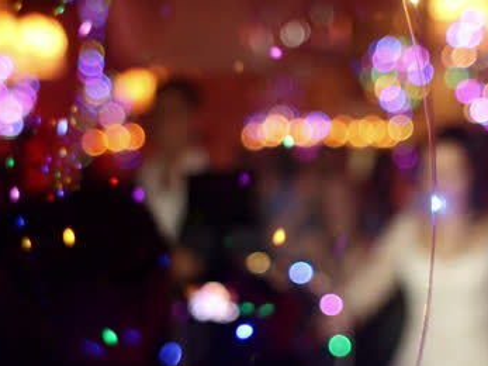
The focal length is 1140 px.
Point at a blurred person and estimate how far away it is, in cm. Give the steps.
Location: (173, 165)
Opposite edges: (175, 79), (177, 279)
Span in pixels = √((177 − 175)² + (279 − 79)²) = 200 px
Real span ≈ 85.0 cm
Distance = focal length × real span / span in pixels = 1140 × 85.0 / 200 = 484.5 cm
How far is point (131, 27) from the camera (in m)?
4.983
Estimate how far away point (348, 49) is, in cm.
515.3
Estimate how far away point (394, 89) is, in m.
5.075
